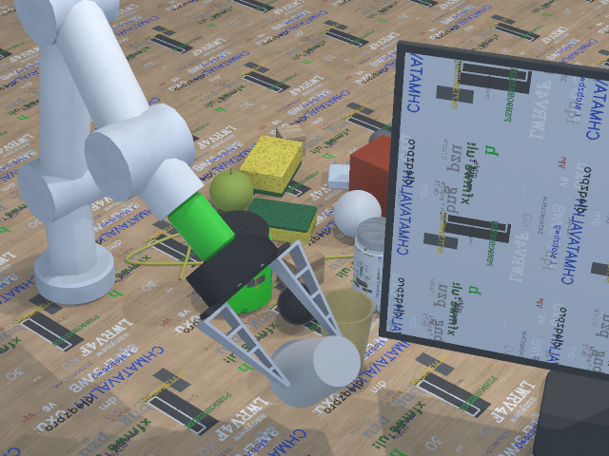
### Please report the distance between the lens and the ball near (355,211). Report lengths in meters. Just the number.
1.66

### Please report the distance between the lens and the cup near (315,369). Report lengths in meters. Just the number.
1.23

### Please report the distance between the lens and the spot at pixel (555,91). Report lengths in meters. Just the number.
1.17

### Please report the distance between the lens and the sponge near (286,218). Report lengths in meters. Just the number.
1.69

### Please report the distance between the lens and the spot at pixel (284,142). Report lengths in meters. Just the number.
1.84

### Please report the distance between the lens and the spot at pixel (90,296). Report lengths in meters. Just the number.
1.56

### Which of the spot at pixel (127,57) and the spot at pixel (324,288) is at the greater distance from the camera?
spot at pixel (127,57)

